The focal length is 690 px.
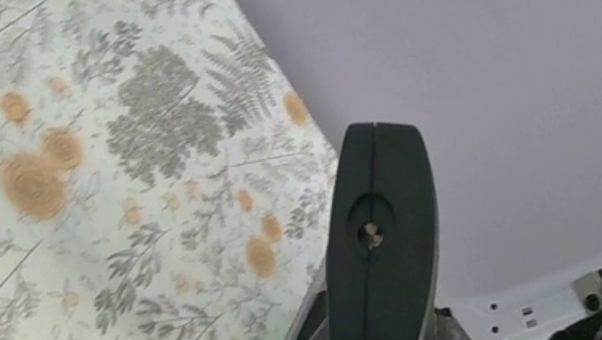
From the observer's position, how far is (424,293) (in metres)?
0.08

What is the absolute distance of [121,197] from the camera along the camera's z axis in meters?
0.53

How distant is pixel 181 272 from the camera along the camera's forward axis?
548 millimetres

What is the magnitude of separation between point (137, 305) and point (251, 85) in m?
0.31

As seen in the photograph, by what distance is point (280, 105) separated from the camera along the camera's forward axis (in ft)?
2.52

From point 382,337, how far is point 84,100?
497 millimetres

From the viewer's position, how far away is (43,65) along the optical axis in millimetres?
527

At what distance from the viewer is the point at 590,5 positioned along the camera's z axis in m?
0.68

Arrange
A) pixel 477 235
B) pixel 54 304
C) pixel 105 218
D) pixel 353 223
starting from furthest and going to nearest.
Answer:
pixel 477 235 → pixel 105 218 → pixel 54 304 → pixel 353 223

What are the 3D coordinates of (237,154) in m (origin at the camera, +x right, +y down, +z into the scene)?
(-0.057, -0.013, 0.669)

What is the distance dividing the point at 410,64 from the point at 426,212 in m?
0.71

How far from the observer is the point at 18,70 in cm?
50.6

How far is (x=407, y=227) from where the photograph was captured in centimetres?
8.3

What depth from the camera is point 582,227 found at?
805 mm

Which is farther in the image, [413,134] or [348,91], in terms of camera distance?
[348,91]

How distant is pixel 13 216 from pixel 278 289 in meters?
0.25

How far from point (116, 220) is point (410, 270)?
0.46 metres

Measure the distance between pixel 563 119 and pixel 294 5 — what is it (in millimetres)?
326

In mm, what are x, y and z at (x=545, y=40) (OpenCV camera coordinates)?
(261, -138, 713)

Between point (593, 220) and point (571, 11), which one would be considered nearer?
point (571, 11)

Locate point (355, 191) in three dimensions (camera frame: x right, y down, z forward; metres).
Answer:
(0.007, 0.003, 0.086)

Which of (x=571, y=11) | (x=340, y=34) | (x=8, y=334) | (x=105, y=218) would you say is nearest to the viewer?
(x=8, y=334)

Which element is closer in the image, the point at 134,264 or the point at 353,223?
the point at 353,223
